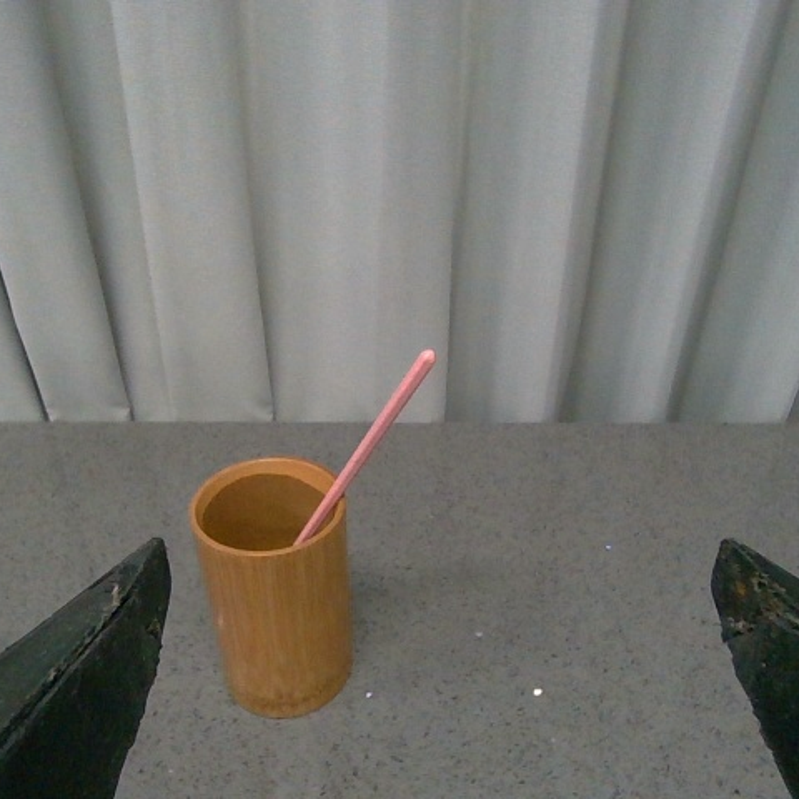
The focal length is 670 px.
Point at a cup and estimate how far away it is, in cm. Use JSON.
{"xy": [278, 595], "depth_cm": 32.8}
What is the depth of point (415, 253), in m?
0.565
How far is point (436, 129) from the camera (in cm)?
51.8
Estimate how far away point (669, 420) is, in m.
0.696
